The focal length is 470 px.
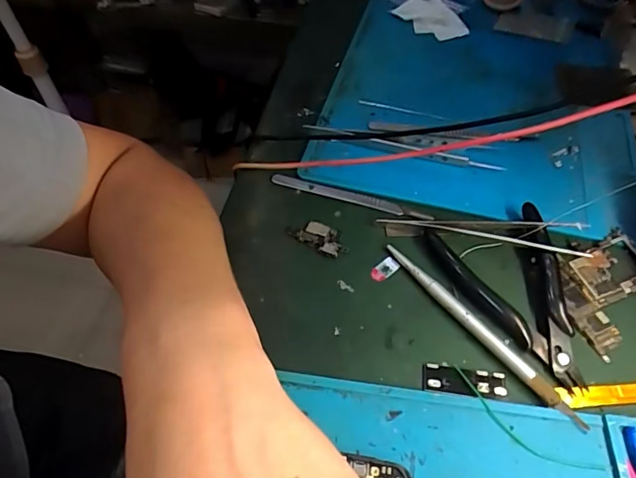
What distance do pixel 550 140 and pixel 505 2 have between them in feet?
0.616

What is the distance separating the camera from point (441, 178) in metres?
0.345

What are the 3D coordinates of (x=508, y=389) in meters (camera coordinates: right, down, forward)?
(0.102, 0.081, 0.254)

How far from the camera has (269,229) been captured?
32.0 cm

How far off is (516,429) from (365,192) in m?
0.176

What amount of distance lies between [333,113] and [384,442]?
0.840 feet

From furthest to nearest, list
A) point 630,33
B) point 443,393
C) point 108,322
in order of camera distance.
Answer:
1. point 108,322
2. point 630,33
3. point 443,393

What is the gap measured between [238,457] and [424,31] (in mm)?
431

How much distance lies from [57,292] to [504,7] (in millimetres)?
1033

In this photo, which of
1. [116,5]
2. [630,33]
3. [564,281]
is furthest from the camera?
[116,5]

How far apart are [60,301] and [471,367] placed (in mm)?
1036

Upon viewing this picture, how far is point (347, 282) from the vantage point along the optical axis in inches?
11.64

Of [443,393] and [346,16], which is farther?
[346,16]

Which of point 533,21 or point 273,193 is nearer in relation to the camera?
point 273,193

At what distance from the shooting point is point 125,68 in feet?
4.447

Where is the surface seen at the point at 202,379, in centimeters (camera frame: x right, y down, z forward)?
(-4.1, 5.0, 16.9)

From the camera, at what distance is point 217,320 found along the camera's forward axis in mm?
188

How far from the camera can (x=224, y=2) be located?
95.0 cm

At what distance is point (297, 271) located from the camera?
0.998 ft

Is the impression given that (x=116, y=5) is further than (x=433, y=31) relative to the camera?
Yes

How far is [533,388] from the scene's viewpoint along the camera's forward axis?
0.252 m

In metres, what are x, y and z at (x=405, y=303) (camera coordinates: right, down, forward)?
(0.054, 0.039, 0.290)

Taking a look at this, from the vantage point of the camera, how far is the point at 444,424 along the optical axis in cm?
24.2
